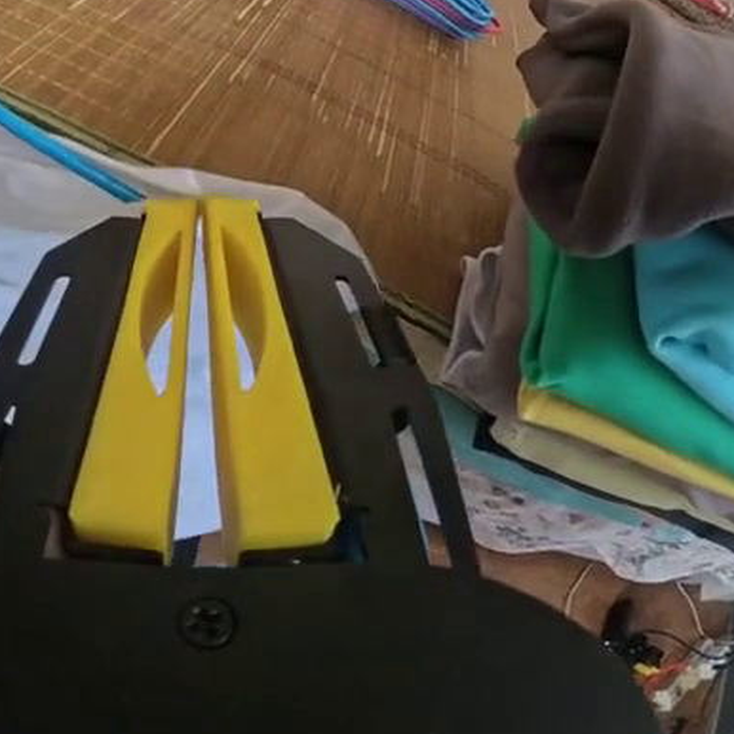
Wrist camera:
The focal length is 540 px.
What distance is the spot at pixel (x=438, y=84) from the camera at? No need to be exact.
Somewhere near 0.63 meters.
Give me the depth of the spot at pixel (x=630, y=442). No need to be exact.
It's about 0.31 meters away.
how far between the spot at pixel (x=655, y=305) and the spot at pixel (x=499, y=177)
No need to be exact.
About 0.39 meters, straight-line.
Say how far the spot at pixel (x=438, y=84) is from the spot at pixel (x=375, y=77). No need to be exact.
Just about 0.10 meters.
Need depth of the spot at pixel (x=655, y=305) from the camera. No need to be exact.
About 0.24 meters from the camera.
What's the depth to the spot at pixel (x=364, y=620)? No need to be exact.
About 0.06 meters.
